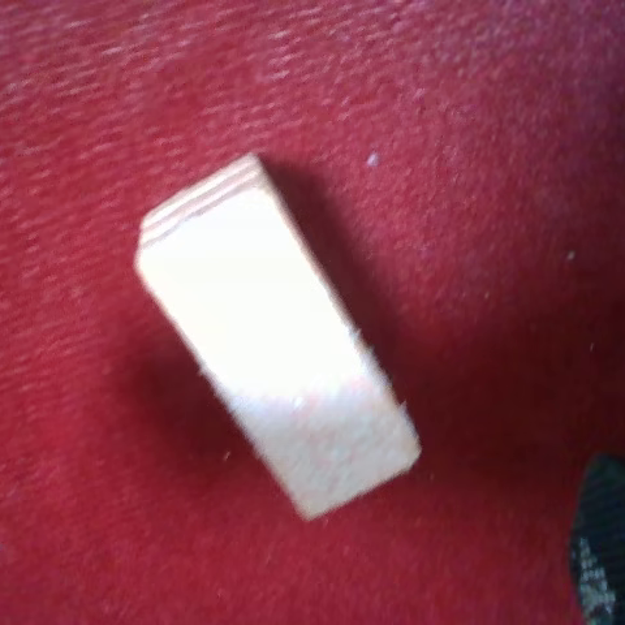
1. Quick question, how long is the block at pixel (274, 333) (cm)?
7.0 cm
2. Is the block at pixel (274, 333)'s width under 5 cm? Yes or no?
yes
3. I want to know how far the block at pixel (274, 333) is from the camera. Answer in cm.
14.3 cm
